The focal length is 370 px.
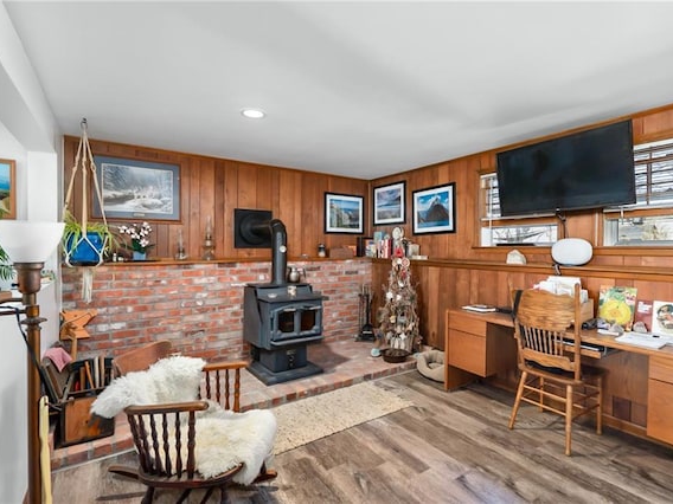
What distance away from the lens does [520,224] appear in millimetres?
3439

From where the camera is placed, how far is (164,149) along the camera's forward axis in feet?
12.5

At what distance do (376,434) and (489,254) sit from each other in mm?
2106

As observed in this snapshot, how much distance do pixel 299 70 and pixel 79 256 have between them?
223cm

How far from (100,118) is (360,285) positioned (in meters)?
3.40

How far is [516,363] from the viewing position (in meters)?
3.28

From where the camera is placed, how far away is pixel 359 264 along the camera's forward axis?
5061mm

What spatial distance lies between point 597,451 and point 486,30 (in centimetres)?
268

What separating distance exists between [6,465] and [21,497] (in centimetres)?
39

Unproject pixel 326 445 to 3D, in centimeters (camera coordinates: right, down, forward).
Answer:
(-7, 132, 251)

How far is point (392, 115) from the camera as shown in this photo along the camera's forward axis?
9.06ft

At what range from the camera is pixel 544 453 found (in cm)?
235

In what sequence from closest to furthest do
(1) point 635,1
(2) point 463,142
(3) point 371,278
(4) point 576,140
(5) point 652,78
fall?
(1) point 635,1
(5) point 652,78
(4) point 576,140
(2) point 463,142
(3) point 371,278

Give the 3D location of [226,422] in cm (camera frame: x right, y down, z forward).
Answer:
(-58, 91, 198)

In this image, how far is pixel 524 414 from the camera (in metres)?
2.90

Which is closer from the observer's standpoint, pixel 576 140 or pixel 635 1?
pixel 635 1

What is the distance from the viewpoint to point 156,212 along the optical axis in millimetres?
3821

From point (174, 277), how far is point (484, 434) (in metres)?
3.09

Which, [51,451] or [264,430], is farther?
[51,451]

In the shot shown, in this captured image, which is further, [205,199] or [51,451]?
[205,199]

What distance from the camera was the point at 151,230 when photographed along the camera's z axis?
12.5ft

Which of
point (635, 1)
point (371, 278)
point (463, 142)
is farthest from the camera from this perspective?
point (371, 278)

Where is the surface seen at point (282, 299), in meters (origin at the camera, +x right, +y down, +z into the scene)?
(-0.50, 0.45, 3.50)
